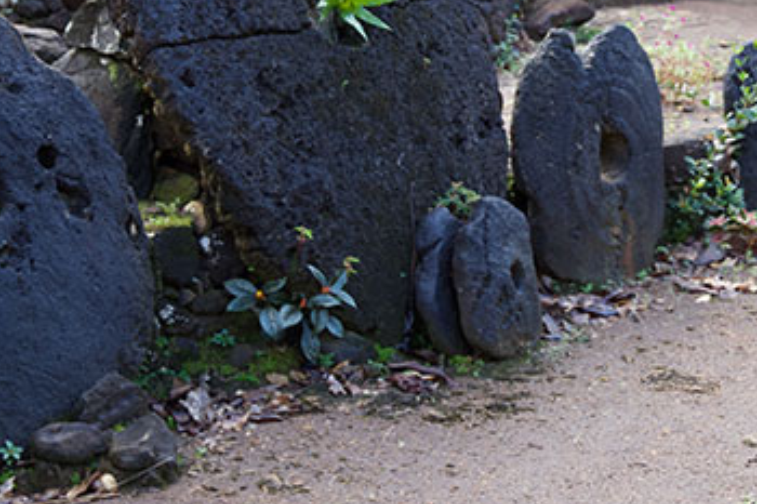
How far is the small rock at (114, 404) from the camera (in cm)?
353.1
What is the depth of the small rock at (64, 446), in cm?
336.9
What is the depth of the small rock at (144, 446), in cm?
339.5
